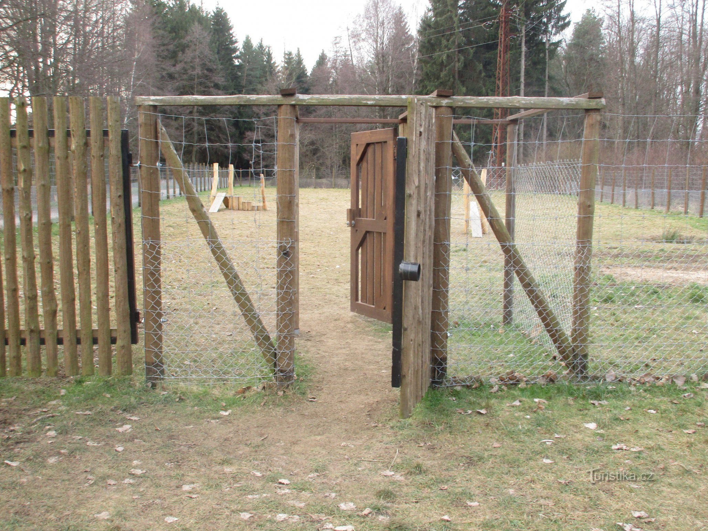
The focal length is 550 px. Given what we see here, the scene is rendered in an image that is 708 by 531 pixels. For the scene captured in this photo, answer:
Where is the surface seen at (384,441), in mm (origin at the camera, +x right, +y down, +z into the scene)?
(211, 1222, 3852)

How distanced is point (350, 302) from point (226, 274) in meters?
3.20

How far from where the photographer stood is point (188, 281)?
863 cm

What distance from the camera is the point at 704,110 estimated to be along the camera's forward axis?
26.5 metres

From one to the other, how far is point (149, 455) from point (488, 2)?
42148 millimetres

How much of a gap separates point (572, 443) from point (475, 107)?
8.25 ft

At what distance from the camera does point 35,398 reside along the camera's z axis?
4.38 meters

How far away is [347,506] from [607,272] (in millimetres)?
7225

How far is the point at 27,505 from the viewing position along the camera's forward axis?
9.97 feet

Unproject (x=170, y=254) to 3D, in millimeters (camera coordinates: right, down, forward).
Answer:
(-3494, -203, 10558)

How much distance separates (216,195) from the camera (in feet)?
65.3

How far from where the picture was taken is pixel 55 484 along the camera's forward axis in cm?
326

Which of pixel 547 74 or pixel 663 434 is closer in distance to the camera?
pixel 663 434

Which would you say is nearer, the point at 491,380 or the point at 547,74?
the point at 491,380

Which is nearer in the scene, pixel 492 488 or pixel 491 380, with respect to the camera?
pixel 492 488

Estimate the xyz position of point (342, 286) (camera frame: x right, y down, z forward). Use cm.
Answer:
(-19, 34, 907)

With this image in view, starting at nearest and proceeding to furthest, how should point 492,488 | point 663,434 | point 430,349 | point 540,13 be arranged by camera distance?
point 492,488 → point 663,434 → point 430,349 → point 540,13

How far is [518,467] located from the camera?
3465mm

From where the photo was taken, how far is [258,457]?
365cm

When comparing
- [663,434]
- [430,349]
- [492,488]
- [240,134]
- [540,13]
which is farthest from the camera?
[240,134]

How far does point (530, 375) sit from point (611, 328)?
72.1 inches

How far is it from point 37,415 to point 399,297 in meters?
2.80

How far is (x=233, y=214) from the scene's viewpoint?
18384 millimetres
